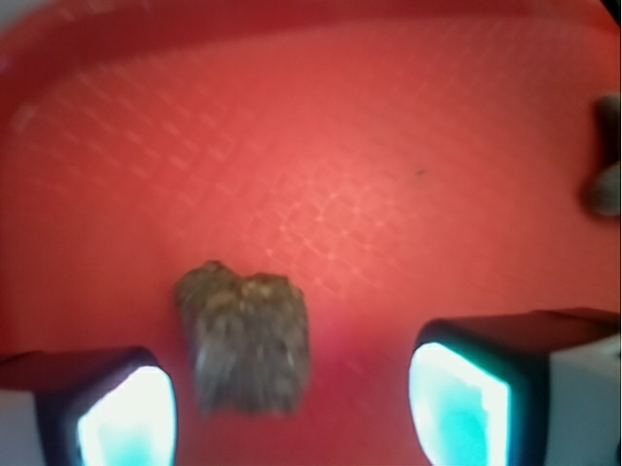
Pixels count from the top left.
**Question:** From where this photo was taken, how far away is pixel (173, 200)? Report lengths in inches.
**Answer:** 4.2 in

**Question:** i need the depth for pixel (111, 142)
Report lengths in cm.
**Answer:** 10.4 cm

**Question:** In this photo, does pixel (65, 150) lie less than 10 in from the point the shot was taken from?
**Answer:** yes

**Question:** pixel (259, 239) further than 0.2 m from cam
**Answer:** no

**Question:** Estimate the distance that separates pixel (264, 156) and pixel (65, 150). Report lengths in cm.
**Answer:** 6.6 cm

